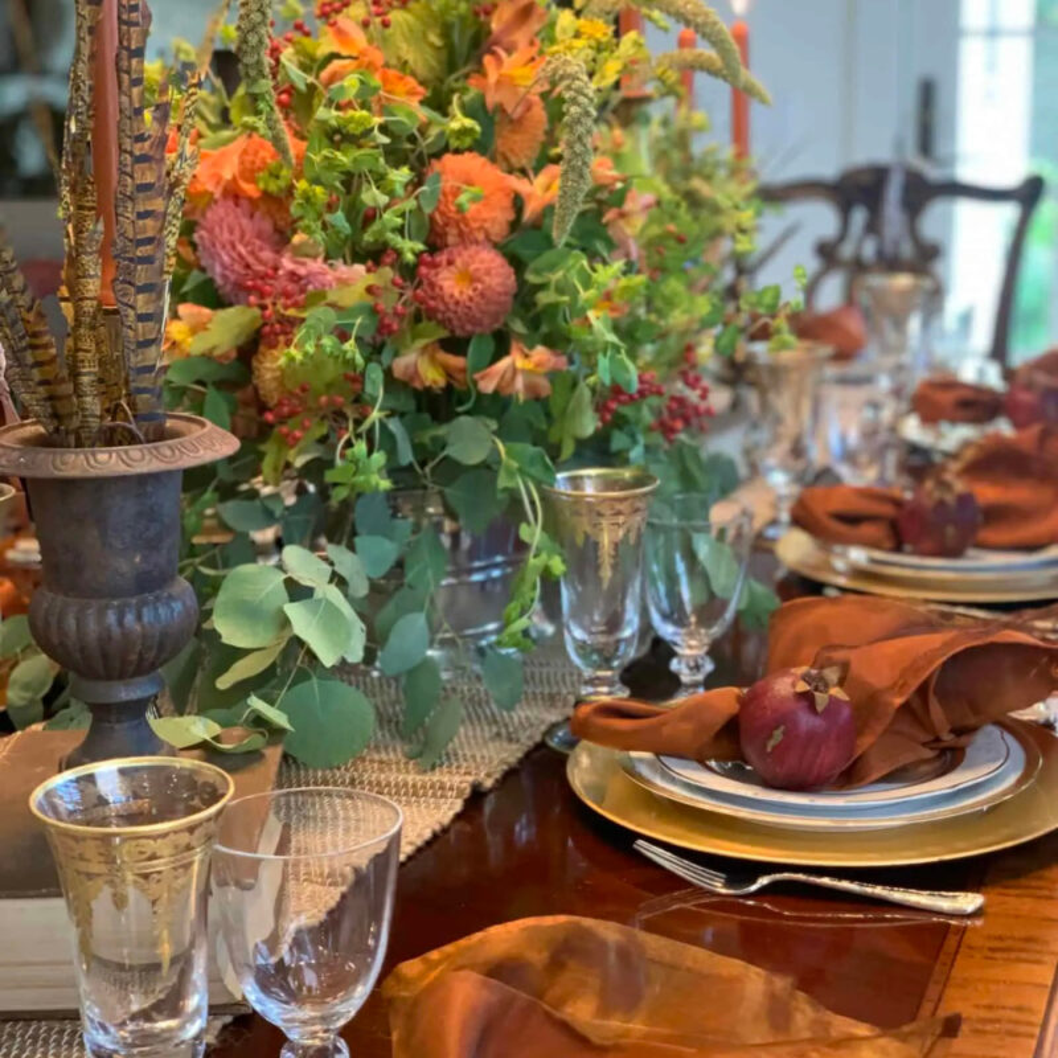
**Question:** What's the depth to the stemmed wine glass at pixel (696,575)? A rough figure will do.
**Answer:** About 1.7 metres

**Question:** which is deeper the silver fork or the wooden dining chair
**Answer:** The wooden dining chair

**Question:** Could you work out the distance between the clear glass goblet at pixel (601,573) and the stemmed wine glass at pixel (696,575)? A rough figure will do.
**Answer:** About 0.1 metres

